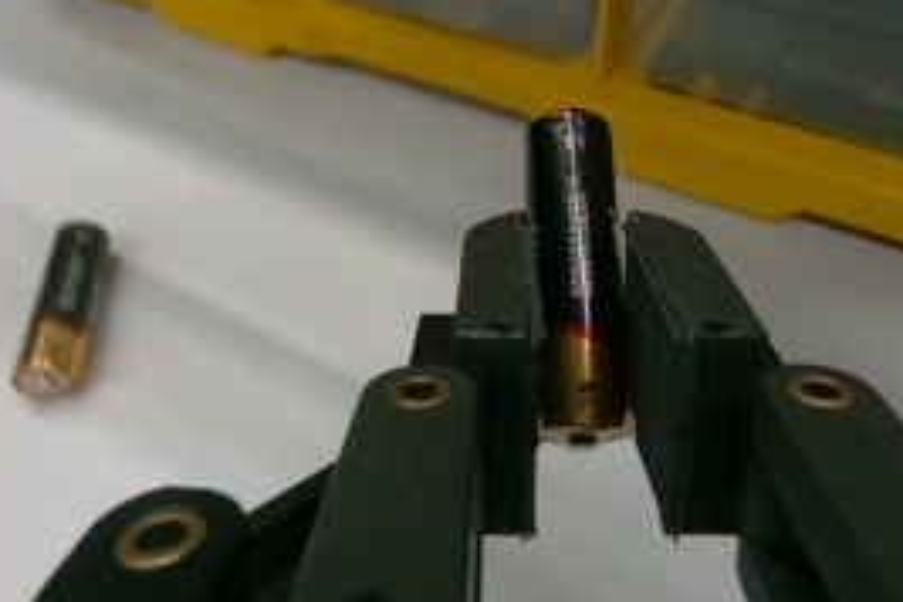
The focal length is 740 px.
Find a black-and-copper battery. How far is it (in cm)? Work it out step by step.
Pixel: (52, 366)
Endpoints: (38, 303), (93, 320)
Size in the image = sqrt((93 - 38)^2 + (320 - 303)^2) = 58 px
Actual size: about 1.3 cm
Depth = focal length * actual size / size in the image = 740 * 1.3 / 58 = 16.6 cm
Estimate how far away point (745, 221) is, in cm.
20.6
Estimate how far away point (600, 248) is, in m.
0.112
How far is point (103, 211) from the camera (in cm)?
21.9
